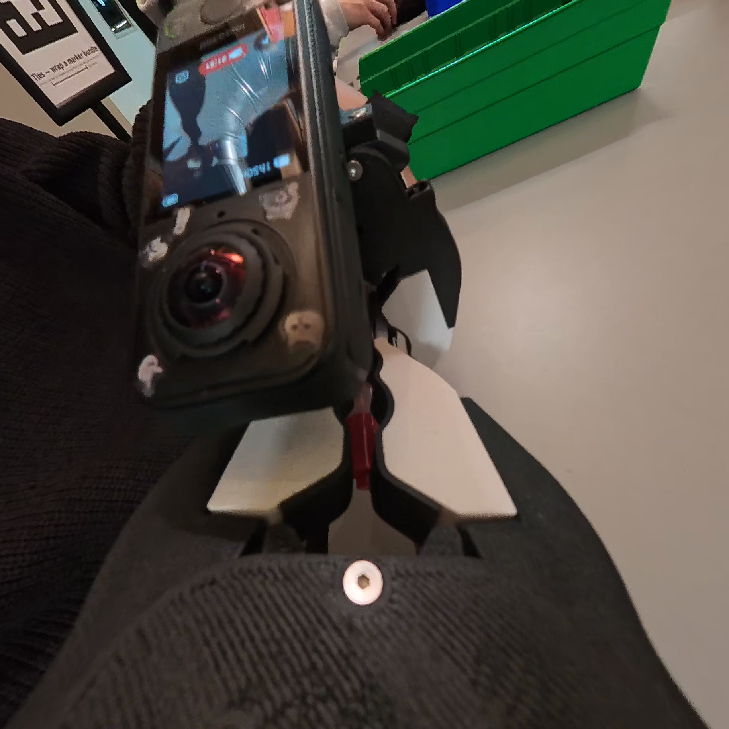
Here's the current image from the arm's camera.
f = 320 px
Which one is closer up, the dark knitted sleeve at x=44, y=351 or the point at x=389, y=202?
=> The point at x=389, y=202 is closer to the camera.
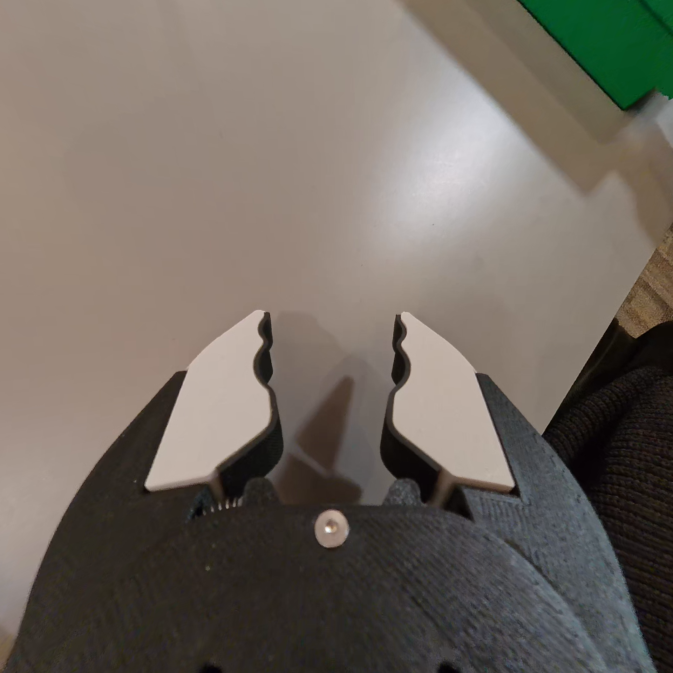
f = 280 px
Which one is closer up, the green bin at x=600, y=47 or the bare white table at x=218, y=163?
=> The bare white table is closer to the camera.
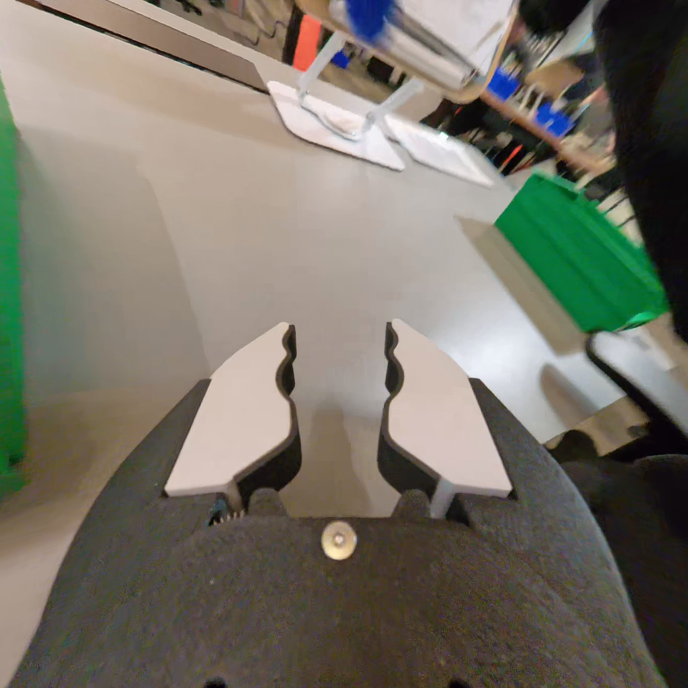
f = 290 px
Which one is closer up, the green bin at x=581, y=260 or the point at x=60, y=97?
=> The point at x=60, y=97 is closer to the camera.
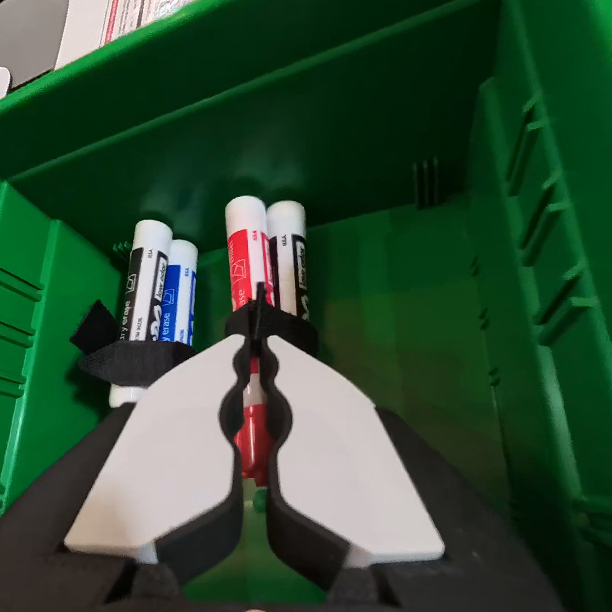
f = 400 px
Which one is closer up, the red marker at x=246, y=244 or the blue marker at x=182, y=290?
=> The red marker is closer to the camera.
